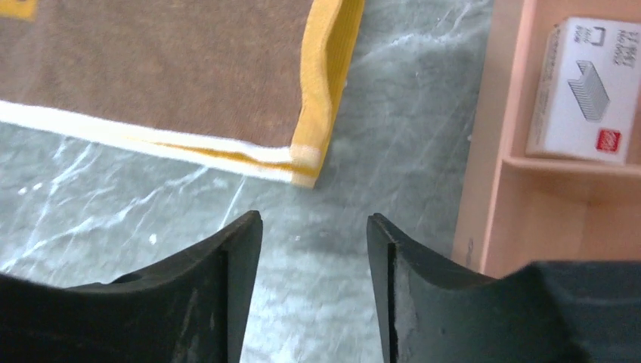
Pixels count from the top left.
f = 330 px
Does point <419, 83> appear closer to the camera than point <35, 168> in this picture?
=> Yes.
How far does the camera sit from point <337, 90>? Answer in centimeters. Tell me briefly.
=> 17.3 centimetres from the camera.
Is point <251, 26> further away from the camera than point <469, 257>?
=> Yes.
